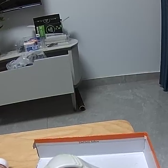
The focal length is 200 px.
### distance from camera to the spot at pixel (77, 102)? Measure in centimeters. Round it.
The camera is 143 centimeters from the spot at pixel (77, 102).

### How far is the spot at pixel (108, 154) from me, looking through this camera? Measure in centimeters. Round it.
Roughly 39 centimeters from the viewpoint.

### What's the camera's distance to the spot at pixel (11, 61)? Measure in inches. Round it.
That's 47 inches.

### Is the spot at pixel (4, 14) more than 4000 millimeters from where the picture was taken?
Nope

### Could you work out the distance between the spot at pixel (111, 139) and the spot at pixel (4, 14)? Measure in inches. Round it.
Best guess: 55 inches.

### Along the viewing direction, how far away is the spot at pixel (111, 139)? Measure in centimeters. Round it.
Around 39 centimeters.

